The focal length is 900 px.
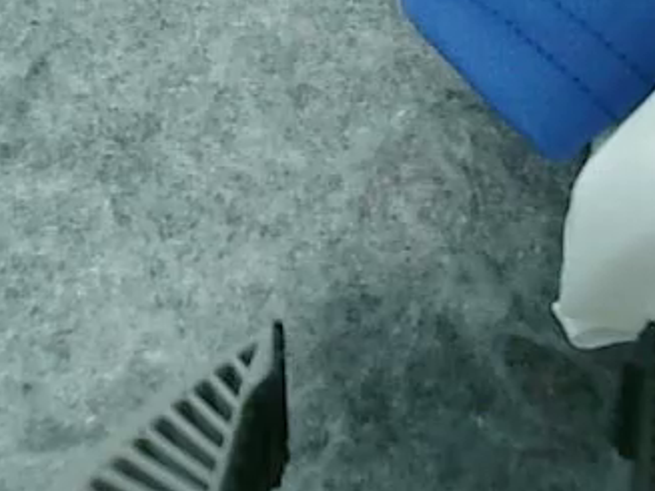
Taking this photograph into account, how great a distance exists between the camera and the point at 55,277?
0.160 metres

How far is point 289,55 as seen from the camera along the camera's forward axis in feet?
0.551

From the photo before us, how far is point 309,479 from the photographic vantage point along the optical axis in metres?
0.150

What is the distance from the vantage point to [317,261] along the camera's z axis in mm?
159

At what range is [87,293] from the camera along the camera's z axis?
0.522ft

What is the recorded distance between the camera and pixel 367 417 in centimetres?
15.2

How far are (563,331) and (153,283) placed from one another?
2.81 inches

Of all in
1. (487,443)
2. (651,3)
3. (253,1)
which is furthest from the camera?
(253,1)

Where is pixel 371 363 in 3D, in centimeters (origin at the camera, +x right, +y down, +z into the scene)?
(0.8, 2.0, 15.4)

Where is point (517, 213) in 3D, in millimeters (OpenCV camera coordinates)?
(34, -6, 159)

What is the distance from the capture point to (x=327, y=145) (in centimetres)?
16.3

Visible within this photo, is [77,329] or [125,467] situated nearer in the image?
[125,467]

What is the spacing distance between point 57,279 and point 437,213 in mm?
68

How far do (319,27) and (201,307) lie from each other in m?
0.057

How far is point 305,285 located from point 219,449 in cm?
5.7

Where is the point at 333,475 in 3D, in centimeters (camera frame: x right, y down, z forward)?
(0.1, 3.8, 15.0)

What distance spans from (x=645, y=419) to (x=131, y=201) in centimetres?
9.6

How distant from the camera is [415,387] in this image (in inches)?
6.02

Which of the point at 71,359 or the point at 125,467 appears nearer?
the point at 125,467

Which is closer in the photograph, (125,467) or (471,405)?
(125,467)

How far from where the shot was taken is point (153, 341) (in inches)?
6.17

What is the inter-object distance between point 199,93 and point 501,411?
7.8cm

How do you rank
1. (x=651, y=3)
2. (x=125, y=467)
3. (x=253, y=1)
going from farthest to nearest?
1. (x=253, y=1)
2. (x=651, y=3)
3. (x=125, y=467)
